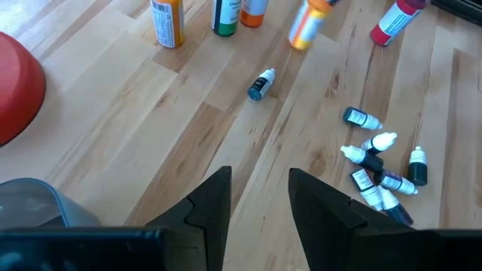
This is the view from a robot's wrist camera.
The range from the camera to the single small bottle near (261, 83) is 11 inches.
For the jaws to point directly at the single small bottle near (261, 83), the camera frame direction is up.
